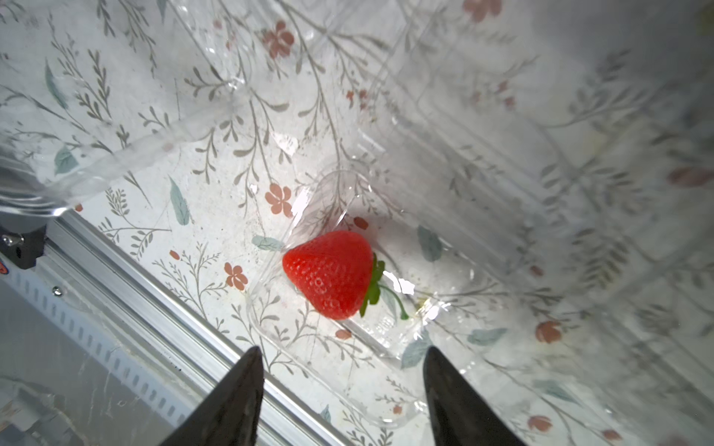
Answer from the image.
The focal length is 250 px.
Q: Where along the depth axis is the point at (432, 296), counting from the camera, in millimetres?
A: 136 millimetres
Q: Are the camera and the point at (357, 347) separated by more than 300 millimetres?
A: no
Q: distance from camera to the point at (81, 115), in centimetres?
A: 16.3 centimetres
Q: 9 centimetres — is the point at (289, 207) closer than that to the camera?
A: no
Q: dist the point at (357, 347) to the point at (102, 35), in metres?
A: 0.229 metres
